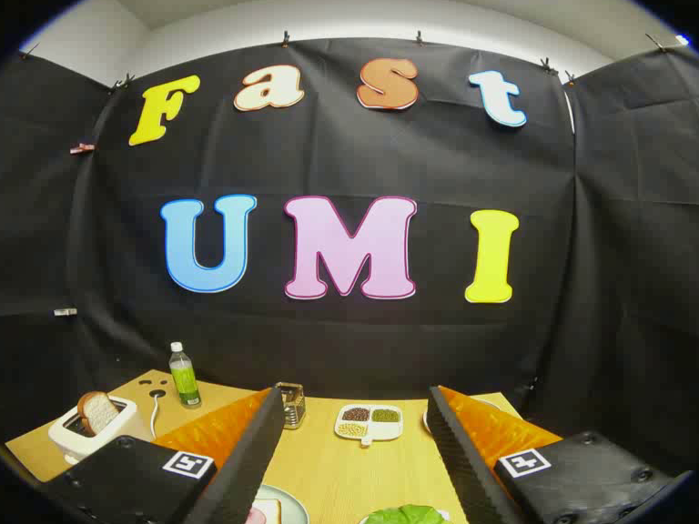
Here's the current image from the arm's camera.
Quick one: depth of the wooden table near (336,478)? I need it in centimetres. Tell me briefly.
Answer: 41 cm.
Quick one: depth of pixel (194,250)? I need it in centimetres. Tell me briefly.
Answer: 82 cm.
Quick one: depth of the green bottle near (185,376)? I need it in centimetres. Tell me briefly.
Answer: 62 cm.
